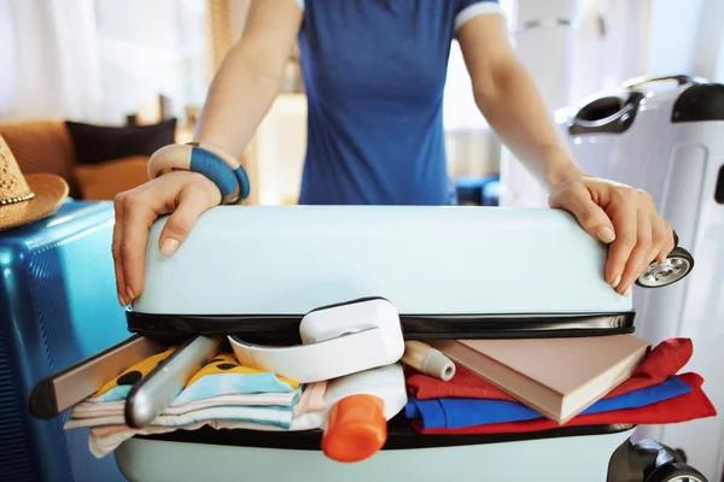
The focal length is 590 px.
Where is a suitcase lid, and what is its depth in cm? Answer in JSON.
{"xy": [379, 260], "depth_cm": 44.5}
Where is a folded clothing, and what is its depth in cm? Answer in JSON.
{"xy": [611, 417], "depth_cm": 41.2}
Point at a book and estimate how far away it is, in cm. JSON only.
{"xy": [550, 369], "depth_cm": 40.4}
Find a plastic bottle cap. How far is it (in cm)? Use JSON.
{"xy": [355, 428], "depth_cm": 35.2}
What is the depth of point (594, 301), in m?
0.458
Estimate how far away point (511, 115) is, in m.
0.635
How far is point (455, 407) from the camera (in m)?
0.404
